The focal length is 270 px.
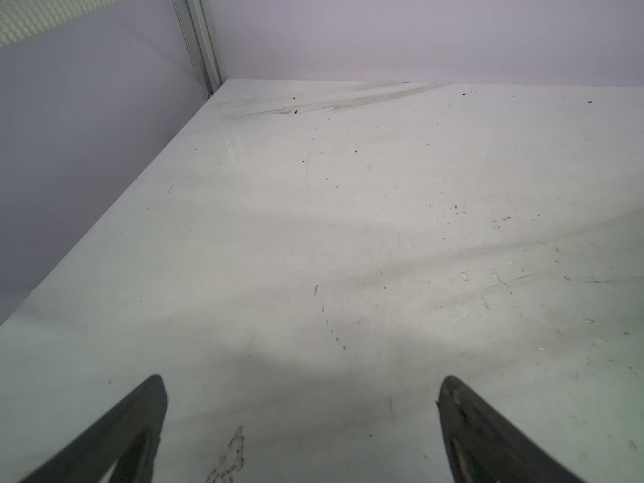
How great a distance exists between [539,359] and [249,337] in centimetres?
15.7

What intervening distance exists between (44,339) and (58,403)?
0.048m

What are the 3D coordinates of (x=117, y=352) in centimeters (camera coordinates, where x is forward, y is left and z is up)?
(16.0, 12.5, -6.4)

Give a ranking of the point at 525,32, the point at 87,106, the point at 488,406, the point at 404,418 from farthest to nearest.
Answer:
the point at 525,32 → the point at 87,106 → the point at 404,418 → the point at 488,406

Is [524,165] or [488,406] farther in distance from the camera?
[524,165]

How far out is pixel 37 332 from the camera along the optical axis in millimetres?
170

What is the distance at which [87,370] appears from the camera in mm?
154

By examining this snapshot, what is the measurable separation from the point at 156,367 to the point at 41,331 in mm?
92

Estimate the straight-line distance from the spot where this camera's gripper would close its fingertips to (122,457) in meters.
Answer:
0.053

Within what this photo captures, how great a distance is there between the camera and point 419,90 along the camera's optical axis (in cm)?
35.0

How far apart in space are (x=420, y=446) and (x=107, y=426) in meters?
0.124

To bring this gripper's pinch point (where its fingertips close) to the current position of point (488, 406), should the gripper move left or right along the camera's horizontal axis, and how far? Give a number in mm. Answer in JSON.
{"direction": "right", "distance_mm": 54}

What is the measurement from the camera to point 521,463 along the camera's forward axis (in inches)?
2.53

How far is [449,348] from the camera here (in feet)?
0.506

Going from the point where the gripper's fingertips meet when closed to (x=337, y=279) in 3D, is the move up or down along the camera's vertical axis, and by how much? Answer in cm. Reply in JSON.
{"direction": "up", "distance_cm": 2.6}

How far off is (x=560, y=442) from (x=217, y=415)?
0.522 ft

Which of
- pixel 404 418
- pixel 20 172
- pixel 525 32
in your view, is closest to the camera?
pixel 404 418

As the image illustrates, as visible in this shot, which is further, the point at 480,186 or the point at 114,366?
the point at 480,186

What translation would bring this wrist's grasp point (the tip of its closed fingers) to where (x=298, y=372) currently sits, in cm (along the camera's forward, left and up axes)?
(5.5, 0.7, -1.8)

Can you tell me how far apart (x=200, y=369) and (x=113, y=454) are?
0.289 feet

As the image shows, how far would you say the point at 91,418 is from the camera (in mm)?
139

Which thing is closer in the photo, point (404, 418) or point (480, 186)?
point (404, 418)

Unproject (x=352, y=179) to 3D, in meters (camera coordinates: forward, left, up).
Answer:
(0.246, -0.027, 0.052)

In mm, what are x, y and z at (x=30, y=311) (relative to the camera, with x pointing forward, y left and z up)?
(180, 207, -46)

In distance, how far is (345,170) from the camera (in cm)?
25.4

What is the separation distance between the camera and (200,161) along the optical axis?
10.98 inches

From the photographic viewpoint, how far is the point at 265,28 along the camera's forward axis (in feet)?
1.233
